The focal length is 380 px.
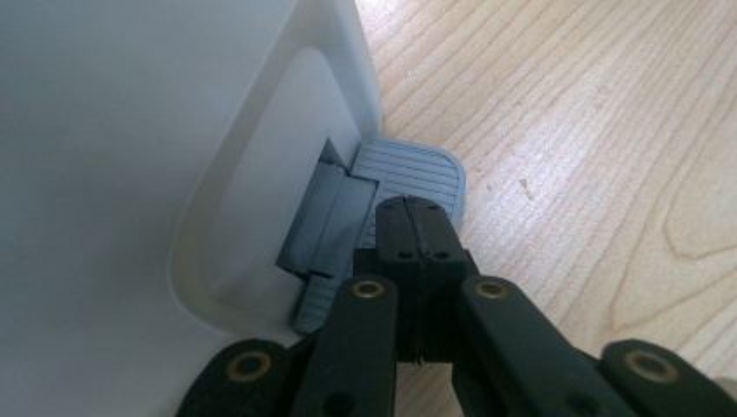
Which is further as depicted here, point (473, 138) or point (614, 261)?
point (473, 138)

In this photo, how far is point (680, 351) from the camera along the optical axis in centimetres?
9.7

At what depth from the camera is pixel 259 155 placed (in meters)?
0.08

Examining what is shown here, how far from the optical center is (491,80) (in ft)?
0.47

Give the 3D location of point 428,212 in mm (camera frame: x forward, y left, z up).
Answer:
(94, -15, -1)

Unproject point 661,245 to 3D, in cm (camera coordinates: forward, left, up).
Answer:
(10.8, -8.5, -1.1)

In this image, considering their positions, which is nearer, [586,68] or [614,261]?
[614,261]

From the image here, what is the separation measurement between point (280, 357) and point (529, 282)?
8.4 centimetres

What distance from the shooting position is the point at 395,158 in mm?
112

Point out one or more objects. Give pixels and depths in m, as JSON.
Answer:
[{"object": "grey ribbed pedal", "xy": [418, 169], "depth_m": 0.113}]

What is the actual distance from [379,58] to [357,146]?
6.9cm

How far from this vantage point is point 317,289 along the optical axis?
3.81 inches

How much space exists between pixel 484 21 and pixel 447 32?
1.5 centimetres

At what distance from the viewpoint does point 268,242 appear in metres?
0.09

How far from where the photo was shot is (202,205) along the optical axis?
6.4 centimetres

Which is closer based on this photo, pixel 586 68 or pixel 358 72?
pixel 358 72

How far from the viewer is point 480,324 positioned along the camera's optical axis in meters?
0.06

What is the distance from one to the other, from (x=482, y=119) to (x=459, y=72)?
0.02 meters
